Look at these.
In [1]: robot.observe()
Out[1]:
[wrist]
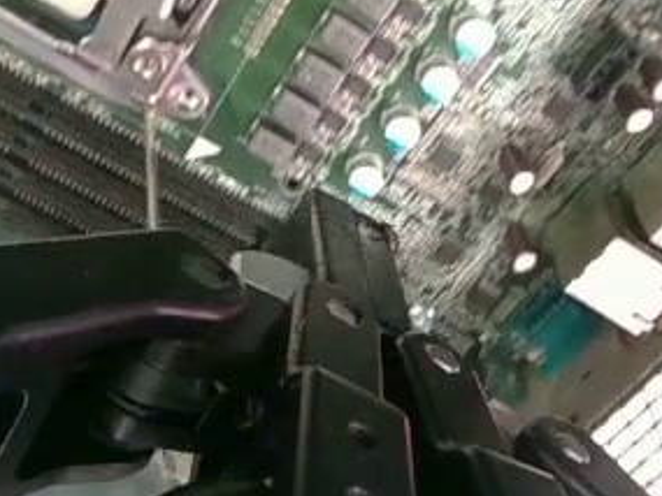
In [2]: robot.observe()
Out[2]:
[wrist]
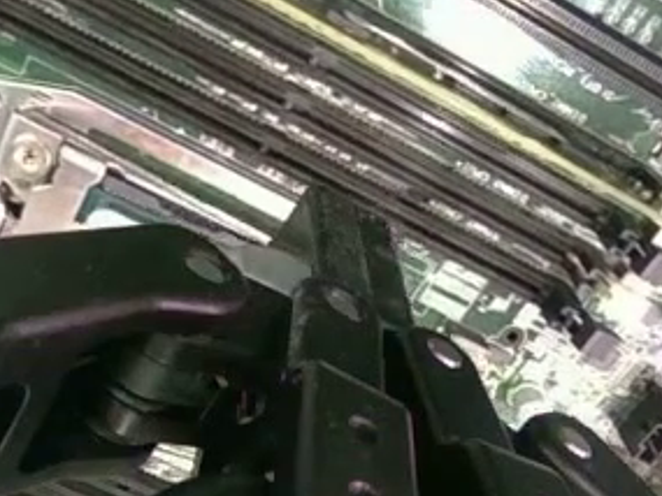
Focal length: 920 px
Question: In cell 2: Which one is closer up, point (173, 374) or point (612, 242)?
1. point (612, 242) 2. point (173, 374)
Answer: 2.

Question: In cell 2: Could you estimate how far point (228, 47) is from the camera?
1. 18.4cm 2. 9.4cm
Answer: 1.

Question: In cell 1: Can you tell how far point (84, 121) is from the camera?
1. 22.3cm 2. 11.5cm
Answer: 1.

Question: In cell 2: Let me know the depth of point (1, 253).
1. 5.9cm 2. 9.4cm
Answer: 2.

